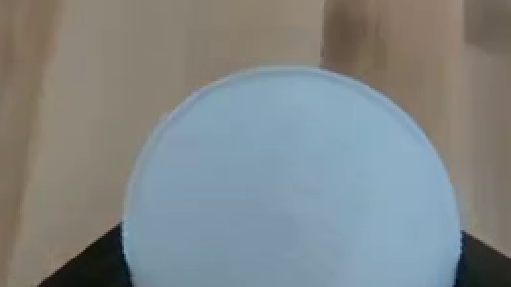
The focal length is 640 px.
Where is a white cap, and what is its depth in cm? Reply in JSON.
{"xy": [291, 219], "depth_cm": 8.0}
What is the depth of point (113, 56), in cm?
20.7
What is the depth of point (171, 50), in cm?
20.5
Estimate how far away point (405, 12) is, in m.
0.201
